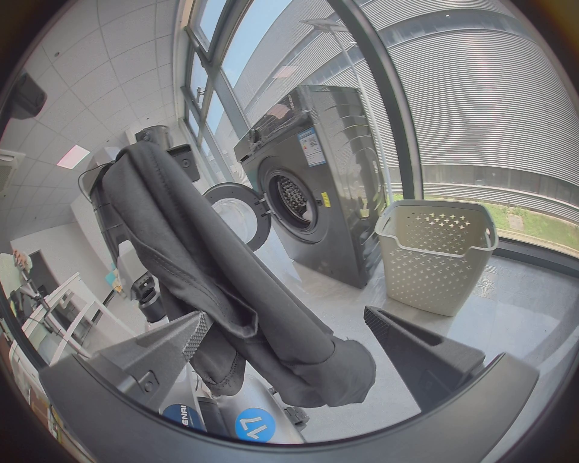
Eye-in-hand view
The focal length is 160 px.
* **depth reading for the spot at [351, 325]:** 57.8 centimetres
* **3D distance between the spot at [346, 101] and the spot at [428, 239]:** 64.4 centimetres
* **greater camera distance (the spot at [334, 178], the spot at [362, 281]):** the spot at [362, 281]
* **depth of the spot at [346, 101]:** 45.7 centimetres
